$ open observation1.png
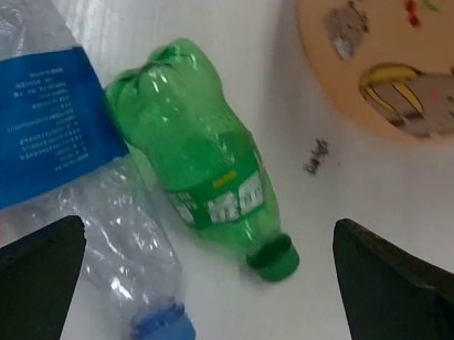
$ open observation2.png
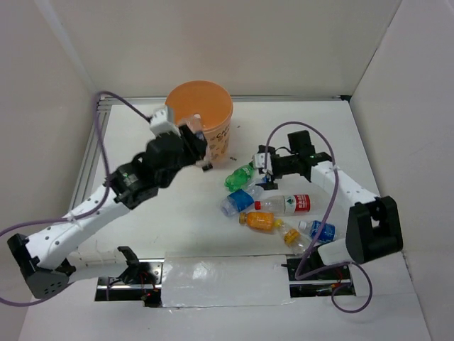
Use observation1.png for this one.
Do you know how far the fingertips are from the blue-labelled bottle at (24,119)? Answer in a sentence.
The separation between the fingertips and the blue-labelled bottle at (24,119) measures 10.6cm.
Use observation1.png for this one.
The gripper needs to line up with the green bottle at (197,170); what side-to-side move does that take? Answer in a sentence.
In the left-right direction, the green bottle at (197,170) is displaced from the claw by 0.8cm to the left.
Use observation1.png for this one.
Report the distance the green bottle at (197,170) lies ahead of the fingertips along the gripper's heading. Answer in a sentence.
In the gripper's forward direction, the gap from the tips to the green bottle at (197,170) measures 6.4cm.
